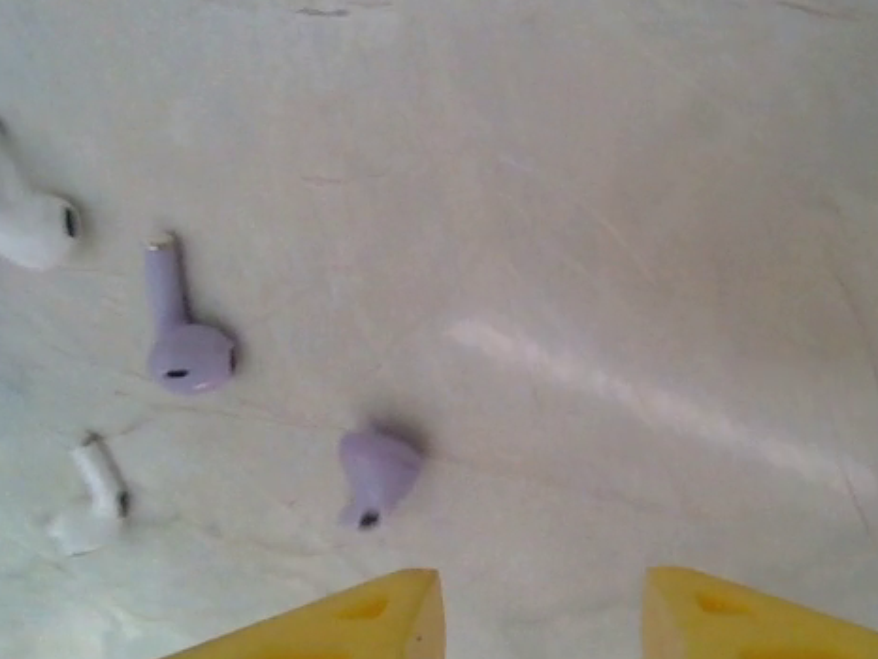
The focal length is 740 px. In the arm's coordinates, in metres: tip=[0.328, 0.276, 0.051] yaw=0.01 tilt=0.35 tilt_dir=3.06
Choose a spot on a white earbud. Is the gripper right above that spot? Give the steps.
White earbud: pixel (32, 226)
Where the gripper would land: (619, 438)
Gap right in the picture ≈ -0.118 m
Gap up in the picture ≈ 0.030 m
Picture right, in the arm's axes = (cos(yaw), sin(yaw)) = (cos(0.01), sin(0.01)) = (1.000, 0.010)
Picture up, in the arm's axes = (-sin(yaw), cos(yaw)) = (-0.010, 1.000)
Move = gap right * picture right + gap up * picture up = -0.118 * (1.000, 0.010) + 0.030 * (-0.010, 1.000) = (-0.118, 0.029) m
Target = tip + move = (0.328, 0.276) + (-0.118, 0.029) = (0.210, 0.305) m
Distance to move = sqrt((-0.118)^2 + 0.029^2) = 0.122 m
Lined up (within 0.02 m)? 0.122 >= 0.02, so no
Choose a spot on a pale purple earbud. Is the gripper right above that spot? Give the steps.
Pale purple earbud: pixel (379, 462)
Where the gripper would land: (619, 438)
Gap right in the picture ≈ -0.043 m
Gap up in the picture ≈ -0.010 m
Picture right, in the arm's axes = (cos(yaw), sin(yaw)) = (cos(0.01), sin(0.01)) = (1.000, 0.010)
Picture up, in the arm's axes = (-sin(yaw), cos(yaw)) = (-0.010, 1.000)
Move = gap right * picture right + gap up * picture up = -0.043 * (1.000, 0.010) + (-0.010) * (-0.010, 1.000) = (-0.043, -0.010) m
Target = tip + move = (0.328, 0.276) + (-0.043, -0.010) = (0.285, 0.266) m
Distance to move = sqrt((-0.043)^2 + (-0.010)^2) = 0.044 m
Lined up (within 0.02 m)? 0.044 >= 0.02, so no
